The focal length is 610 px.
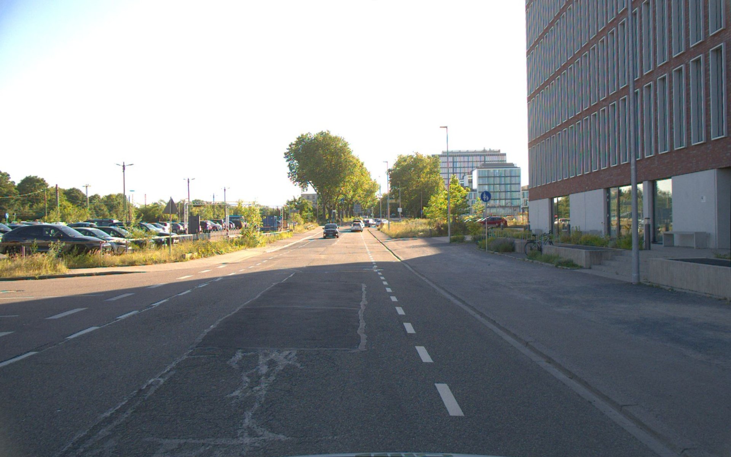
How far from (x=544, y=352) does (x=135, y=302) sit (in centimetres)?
959

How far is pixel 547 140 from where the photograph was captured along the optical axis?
42708 millimetres

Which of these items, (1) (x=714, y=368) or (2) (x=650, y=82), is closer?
(1) (x=714, y=368)

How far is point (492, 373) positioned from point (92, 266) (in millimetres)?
23401

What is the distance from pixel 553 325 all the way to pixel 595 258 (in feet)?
38.5

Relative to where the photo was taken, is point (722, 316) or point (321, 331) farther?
point (722, 316)

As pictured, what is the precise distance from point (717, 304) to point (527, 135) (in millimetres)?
37309

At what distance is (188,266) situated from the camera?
2744 cm

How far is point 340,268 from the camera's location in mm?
23816

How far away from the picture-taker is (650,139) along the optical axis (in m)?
26.3

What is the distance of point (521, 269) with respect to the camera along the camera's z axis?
2276 cm

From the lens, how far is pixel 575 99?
119 ft

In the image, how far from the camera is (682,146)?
23.6 m

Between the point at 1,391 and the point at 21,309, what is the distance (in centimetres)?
836

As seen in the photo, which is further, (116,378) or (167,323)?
(167,323)

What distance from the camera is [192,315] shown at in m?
10.9

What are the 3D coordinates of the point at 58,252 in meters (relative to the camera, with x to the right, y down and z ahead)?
(-12.94, 1.08, 25.37)

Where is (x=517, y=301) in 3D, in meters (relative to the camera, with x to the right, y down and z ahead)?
(3.11, 1.54, 13.07)

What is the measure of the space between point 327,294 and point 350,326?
4.21 m

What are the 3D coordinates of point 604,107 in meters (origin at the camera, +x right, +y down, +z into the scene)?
(11.95, -5.72, 31.48)

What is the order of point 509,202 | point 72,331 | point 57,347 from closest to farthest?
point 57,347, point 72,331, point 509,202

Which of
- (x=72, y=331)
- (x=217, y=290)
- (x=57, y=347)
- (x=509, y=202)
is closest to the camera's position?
(x=57, y=347)

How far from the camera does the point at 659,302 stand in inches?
486
